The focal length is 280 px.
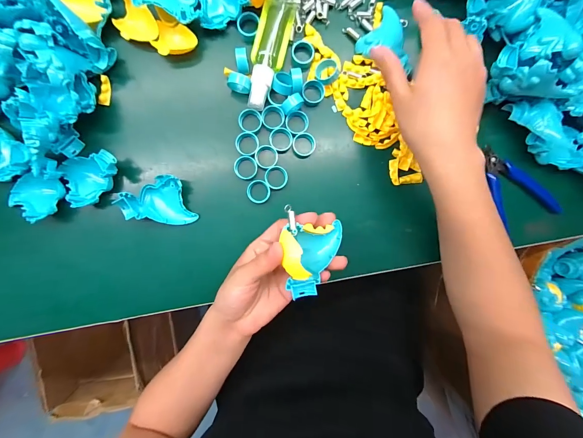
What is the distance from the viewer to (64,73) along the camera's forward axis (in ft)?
0.874

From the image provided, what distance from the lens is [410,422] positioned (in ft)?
1.100

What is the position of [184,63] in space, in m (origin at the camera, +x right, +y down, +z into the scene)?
(-0.123, -0.180, 0.323)

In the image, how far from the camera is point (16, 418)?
3.380 ft

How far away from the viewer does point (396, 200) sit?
33.5 cm

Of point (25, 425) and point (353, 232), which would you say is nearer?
point (353, 232)

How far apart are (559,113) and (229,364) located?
464 millimetres

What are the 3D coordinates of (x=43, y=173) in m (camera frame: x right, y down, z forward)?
(-0.248, -0.046, 0.280)

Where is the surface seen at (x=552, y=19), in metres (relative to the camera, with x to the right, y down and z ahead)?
(0.258, -0.197, 0.276)

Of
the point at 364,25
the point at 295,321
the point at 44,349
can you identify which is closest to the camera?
the point at 364,25

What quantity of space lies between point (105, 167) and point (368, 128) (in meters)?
0.286

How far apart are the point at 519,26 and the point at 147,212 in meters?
0.441

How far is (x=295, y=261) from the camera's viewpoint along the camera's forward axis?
0.780ft

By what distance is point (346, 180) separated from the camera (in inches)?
13.21

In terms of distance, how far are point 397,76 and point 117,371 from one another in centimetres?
102.8

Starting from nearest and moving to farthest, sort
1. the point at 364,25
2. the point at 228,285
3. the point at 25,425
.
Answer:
the point at 228,285, the point at 364,25, the point at 25,425

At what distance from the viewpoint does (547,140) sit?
308 mm

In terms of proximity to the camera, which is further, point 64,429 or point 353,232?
point 64,429

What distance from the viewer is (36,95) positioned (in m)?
0.273

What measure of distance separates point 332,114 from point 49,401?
3.139ft

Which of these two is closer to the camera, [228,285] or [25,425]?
[228,285]

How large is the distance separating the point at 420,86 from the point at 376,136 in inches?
3.44

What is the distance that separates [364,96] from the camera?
32.3 centimetres
